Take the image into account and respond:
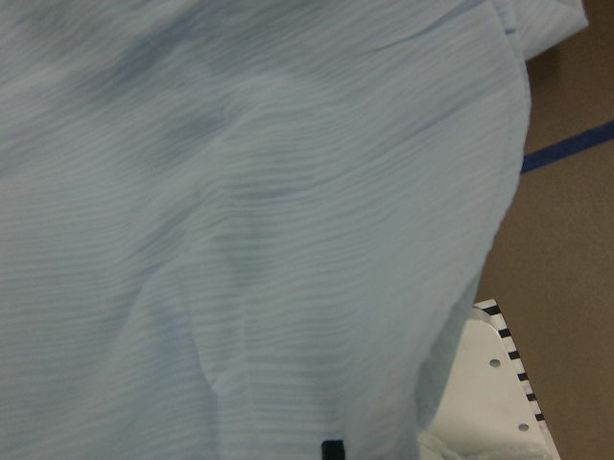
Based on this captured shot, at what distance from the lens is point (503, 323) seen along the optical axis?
296mm

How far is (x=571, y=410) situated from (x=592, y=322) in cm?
7.5

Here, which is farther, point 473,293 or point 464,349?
point 464,349

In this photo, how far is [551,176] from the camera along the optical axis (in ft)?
0.838

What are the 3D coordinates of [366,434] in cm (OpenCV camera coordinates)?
(2.3, 8.1, 17.4)

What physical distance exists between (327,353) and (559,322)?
175 millimetres

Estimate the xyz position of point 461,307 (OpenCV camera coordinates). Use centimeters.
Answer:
(6.9, 3.5, 19.9)

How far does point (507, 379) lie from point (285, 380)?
179 mm

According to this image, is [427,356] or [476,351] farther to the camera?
[476,351]

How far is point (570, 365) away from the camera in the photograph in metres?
0.301

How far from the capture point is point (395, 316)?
0.201 metres

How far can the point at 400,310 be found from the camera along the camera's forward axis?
0.660 ft

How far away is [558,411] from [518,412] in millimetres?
31

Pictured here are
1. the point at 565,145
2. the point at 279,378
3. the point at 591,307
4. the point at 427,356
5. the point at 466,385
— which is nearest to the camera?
the point at 427,356

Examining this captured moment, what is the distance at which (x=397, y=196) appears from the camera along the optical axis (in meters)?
0.223

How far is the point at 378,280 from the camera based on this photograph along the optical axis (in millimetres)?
214

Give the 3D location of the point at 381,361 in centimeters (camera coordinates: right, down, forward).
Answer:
(3.2, 5.8, 19.1)

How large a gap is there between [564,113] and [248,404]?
0.741 feet

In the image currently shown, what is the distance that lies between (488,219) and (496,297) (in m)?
0.111

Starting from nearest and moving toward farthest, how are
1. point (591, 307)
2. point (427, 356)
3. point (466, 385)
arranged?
point (427, 356)
point (591, 307)
point (466, 385)

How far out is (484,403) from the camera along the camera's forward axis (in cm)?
31.6

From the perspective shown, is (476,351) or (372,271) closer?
(372,271)

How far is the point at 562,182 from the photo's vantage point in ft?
0.838
